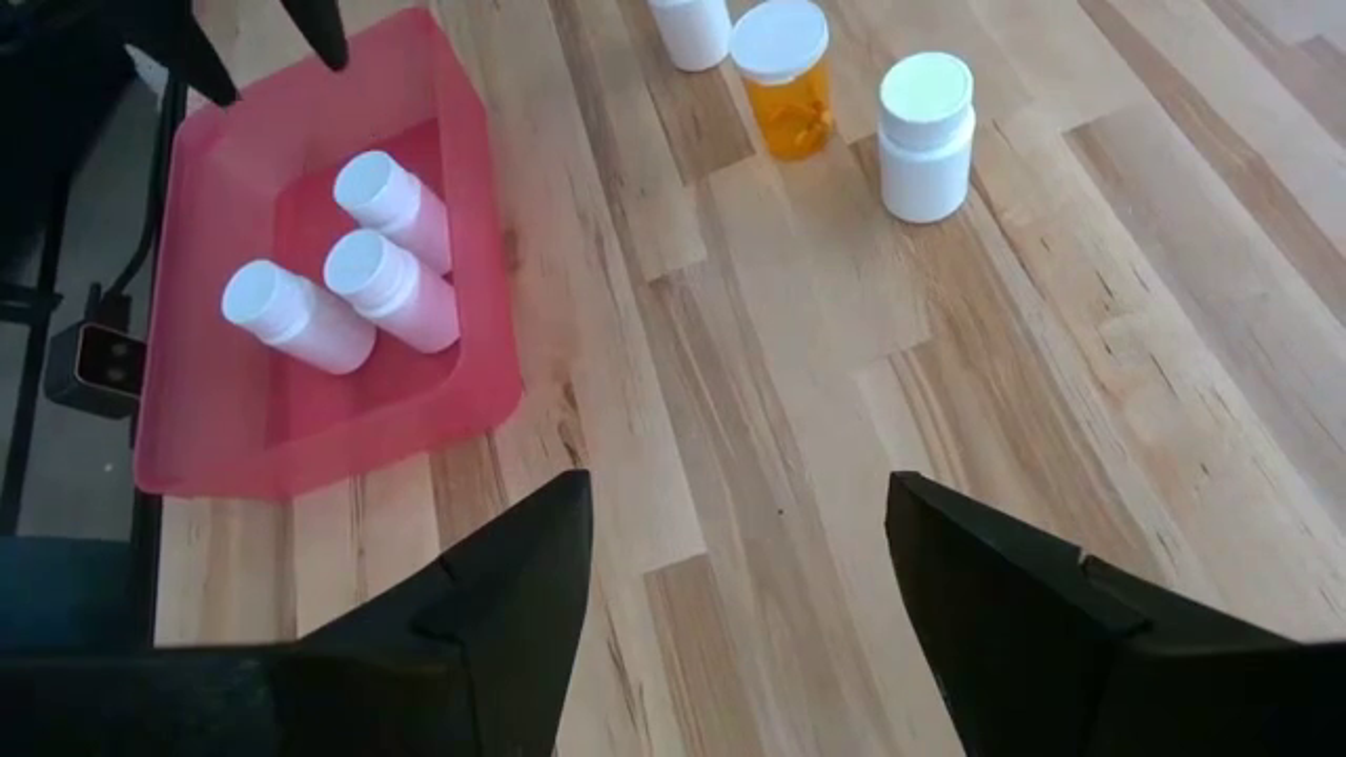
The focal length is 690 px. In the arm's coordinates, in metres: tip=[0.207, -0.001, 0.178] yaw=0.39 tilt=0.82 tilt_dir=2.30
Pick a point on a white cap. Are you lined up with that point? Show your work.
White cap: at (779, 45)
Spot straight below the gripper: (867, 599)
Error right in the picture ≈ -0.010 m
Error up in the picture ≈ 0.233 m
Picture right, in the arm's axes = (cos(yaw), sin(yaw)) = (cos(0.39), sin(0.39)) = (0.925, 0.380)
Picture up, in the arm's axes = (-sin(yaw), cos(yaw)) = (-0.380, 0.925)
Move = error right · picture right + error up · picture up = -0.010 · (0.925, 0.380) + 0.233 · (-0.380, 0.925) = (-0.098, 0.212) m
Goal = tip + move = (0.207, -0.001) + (-0.098, 0.212) = (0.109, 0.211) m
Distance to move = √((-0.098)² + 0.212²) = 0.234 m
Lined up (within 0.02 m)? 0.234 ≥ 0.02, so no
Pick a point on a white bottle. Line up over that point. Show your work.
White bottle: at (301, 322)
Spot straight below the gripper: (867, 599)
Error right in the picture ≈ -0.265 m
Error up in the picture ≈ 0.136 m
Picture right, in the arm's axes = (cos(yaw), sin(yaw)) = (cos(0.39), sin(0.39)) = (0.925, 0.380)
Picture up, in the arm's axes = (-sin(yaw), cos(yaw)) = (-0.380, 0.925)
Move = error right · picture right + error up · picture up = -0.265 · (0.925, 0.380) + 0.136 · (-0.380, 0.925) = (-0.297, 0.025) m
Goal = tip + move = (0.207, -0.001) + (-0.297, 0.025) = (-0.090, 0.024) m
Distance to move = √((-0.297)² + 0.025²) = 0.298 m
Lined up already (within 0.02 m)? 0.298 ≥ 0.02, so no
